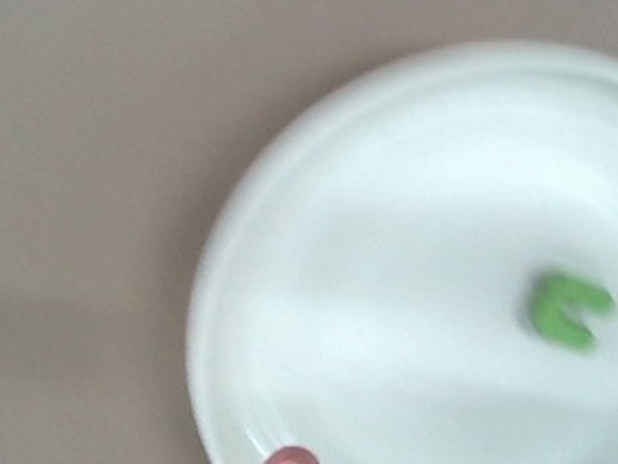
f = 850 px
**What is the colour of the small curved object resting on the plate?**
Bright green

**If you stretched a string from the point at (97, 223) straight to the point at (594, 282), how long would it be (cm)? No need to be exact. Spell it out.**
seventeen centimetres

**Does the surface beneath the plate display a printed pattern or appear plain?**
The surface appears plain, with no printed pattern visible.

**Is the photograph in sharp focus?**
No, the image is noticeably blurred.

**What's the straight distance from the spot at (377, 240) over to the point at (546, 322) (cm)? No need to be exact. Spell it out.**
six centimetres

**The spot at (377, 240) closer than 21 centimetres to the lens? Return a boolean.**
false

